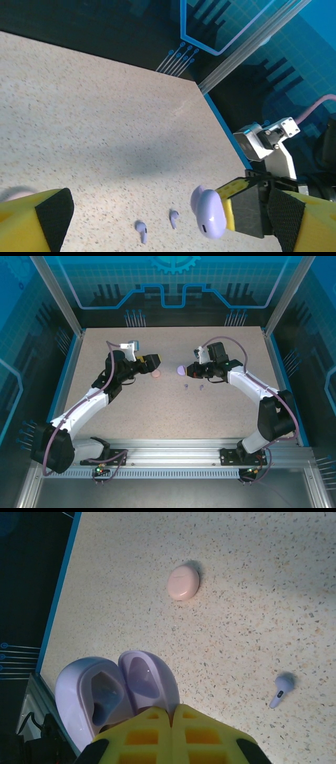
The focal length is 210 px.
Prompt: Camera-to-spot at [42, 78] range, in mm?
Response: Looks like 395 millimeters.

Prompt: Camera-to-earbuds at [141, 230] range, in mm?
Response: Looks like 341 millimeters.

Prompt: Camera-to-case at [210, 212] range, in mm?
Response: Looks like 198 millimeters.

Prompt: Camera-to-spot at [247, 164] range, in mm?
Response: Looks like 754 millimeters.

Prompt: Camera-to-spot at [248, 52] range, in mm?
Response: Looks like 763 millimeters.

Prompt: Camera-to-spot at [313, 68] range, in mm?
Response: Looks like 636 millimeters.

